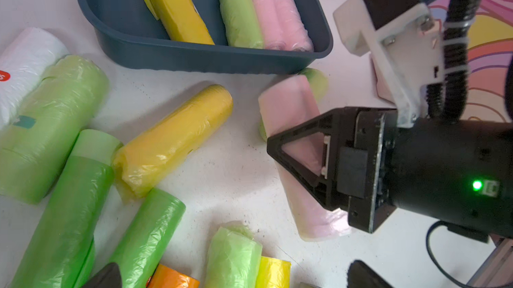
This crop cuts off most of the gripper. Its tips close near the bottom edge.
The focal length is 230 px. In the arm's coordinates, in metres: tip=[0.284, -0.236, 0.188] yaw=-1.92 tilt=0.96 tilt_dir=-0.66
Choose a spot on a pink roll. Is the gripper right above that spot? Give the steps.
Pink roll: at (289, 112)
Going straight down, the gripper lands at: (171, 265)
Error right in the image ≈ 0.072 m
Error up in the image ≈ 0.115 m
Image right, in the arm's axes = (cos(yaw), sin(yaw)) = (cos(-1.92), sin(-1.92)) = (-0.342, -0.940)
Image up, in the arm's axes = (-sin(yaw), cos(yaw)) = (0.940, -0.342)
Move = error right * image right + error up * image up = 0.072 * (-0.342, -0.940) + 0.115 * (0.940, -0.342) = (0.083, -0.107) m
New position = tip + move = (0.284, -0.236) + (0.083, -0.107) = (0.367, -0.343) m
Distance to move = sqrt(0.083^2 + (-0.107)^2) = 0.135 m
Lined up (within 0.02 m)? 0.135 >= 0.02, so no
